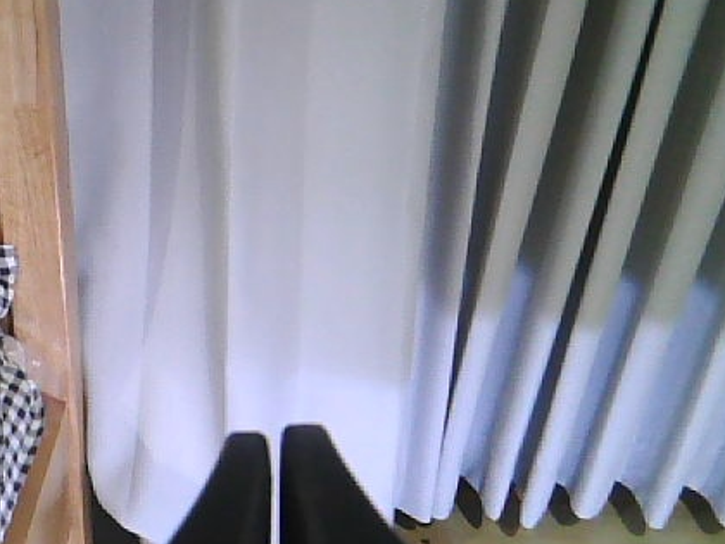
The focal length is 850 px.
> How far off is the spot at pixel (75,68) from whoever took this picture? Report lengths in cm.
Estimated at 89.1 cm.
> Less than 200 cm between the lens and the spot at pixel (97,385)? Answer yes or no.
yes
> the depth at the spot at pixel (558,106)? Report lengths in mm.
I'd say 1078 mm.
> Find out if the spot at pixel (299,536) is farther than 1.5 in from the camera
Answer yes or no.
yes
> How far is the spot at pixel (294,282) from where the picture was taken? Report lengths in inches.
I'd estimate 39.6 in.
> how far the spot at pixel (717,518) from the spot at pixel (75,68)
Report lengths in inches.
Close to 50.2 in.
